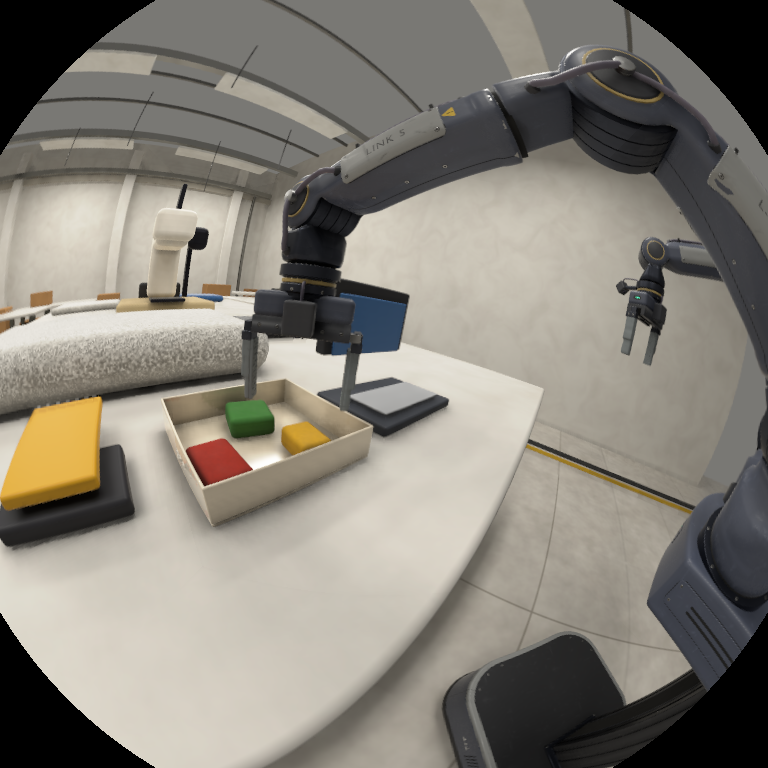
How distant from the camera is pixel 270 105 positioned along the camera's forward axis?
205.9 centimetres

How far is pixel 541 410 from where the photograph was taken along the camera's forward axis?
2.998 meters

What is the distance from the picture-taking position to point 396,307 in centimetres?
66.2

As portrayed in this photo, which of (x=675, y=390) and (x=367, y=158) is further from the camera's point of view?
(x=675, y=390)

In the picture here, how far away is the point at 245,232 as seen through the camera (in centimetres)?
573.7

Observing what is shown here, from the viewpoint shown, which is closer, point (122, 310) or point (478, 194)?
point (122, 310)

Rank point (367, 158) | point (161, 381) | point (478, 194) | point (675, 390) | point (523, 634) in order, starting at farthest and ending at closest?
point (478, 194)
point (675, 390)
point (523, 634)
point (161, 381)
point (367, 158)

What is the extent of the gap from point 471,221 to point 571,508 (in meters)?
3.569

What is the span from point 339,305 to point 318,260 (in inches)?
2.07

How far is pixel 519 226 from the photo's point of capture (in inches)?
108.94

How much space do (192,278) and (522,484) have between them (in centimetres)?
769.1

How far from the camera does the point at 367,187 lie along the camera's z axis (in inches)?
7.51

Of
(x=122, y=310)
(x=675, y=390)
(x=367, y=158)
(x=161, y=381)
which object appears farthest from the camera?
(x=675, y=390)

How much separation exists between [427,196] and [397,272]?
1.357 m

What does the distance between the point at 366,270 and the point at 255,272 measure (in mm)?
4305

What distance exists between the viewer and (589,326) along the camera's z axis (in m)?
2.491

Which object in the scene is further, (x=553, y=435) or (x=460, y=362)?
(x=553, y=435)

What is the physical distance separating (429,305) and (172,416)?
3.753 m

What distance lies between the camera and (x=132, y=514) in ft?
0.552

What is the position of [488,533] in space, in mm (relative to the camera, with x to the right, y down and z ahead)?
(558, 798, 1211)

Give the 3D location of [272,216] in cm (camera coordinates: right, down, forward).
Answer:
(-305.9, -459.5, 595.7)

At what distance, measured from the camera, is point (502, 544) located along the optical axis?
1133 millimetres

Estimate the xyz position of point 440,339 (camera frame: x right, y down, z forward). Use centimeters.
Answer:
(80.2, -63.1, 372.9)
